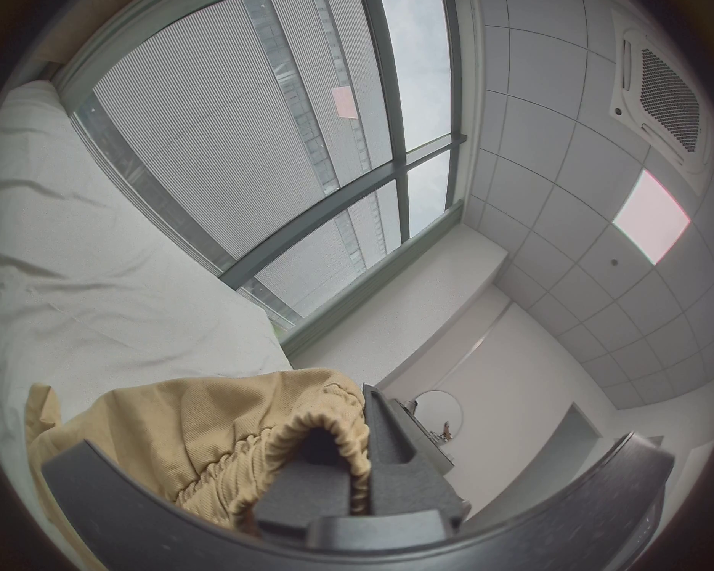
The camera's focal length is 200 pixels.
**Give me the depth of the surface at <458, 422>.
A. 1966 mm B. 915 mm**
A

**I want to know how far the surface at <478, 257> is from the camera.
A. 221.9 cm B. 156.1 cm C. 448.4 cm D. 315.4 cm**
A

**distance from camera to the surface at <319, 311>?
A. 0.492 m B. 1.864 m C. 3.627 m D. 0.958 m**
B

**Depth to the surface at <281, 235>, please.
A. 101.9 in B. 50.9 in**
B

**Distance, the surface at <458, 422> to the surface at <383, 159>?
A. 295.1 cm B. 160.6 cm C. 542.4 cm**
A

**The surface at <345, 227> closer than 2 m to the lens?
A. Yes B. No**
A

